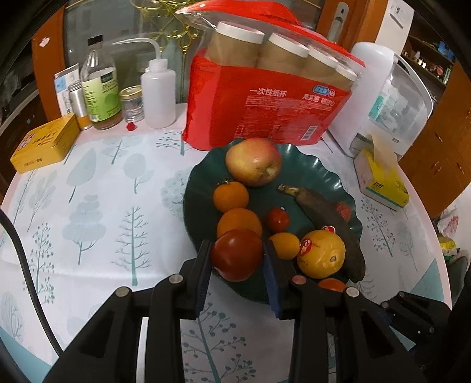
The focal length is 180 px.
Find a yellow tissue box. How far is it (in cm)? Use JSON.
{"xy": [388, 189], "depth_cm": 26.5}
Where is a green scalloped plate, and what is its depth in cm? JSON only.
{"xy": [301, 169], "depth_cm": 28.1}
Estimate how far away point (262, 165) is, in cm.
20.3
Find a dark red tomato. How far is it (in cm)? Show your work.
Pixel: (238, 252)
Edge pixels: (219, 273), (256, 234)
Span in pixels = √((256 − 219)² + (273 − 234)²) = 54 px
True span ≈ 3.5 cm
Distance = focal length × true span / span in pixels = 180 × 3.5 / 54 = 11.7 cm
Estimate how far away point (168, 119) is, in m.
0.298
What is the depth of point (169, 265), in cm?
17.4
